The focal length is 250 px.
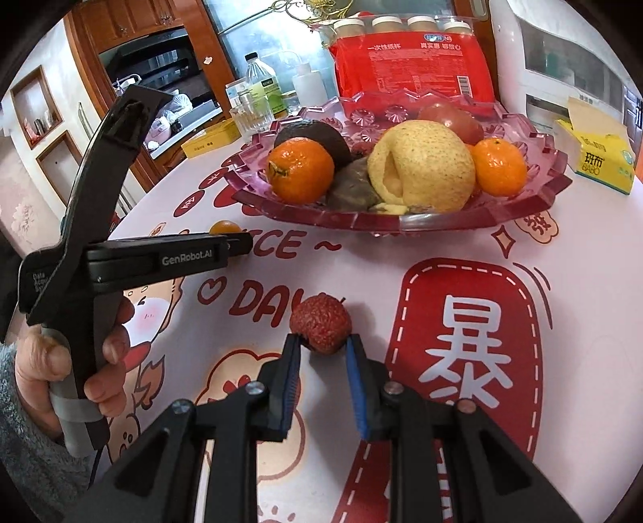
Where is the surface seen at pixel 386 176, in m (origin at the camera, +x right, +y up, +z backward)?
(0.039, 0.062, -0.138)

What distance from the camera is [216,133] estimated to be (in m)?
0.47

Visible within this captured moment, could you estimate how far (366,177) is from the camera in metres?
0.16

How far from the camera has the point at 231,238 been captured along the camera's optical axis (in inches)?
7.13

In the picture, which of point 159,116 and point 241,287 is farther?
point 159,116

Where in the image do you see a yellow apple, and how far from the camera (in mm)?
(426, 171), 109 mm

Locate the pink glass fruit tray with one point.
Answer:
(402, 221)

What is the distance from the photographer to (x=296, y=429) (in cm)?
11.1

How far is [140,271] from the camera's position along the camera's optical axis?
0.286ft

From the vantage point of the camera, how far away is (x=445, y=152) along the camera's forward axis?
103mm

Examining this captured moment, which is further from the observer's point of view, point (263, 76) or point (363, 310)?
point (263, 76)

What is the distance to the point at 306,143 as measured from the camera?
13.6 centimetres

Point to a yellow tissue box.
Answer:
[599,161]

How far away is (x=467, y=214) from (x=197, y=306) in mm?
198

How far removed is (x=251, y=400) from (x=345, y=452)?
0.06 meters

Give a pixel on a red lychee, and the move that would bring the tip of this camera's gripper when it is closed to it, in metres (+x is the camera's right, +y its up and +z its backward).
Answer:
(320,323), offset (-0.002, 0.014, 0.013)

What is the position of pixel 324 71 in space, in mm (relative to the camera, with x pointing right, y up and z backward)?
(4, 518, -457)

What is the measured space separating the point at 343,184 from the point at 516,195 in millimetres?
115

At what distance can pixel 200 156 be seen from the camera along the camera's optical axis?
0.52 m

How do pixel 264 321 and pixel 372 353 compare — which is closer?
pixel 372 353

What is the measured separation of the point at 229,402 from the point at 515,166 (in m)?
0.18
